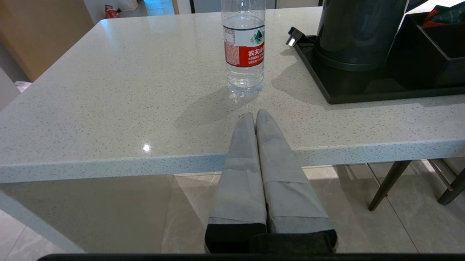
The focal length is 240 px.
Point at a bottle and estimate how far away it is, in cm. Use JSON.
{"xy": [242, 12], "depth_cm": 31.9}
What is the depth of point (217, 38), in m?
0.603
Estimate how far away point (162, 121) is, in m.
0.377
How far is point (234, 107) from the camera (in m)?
0.395
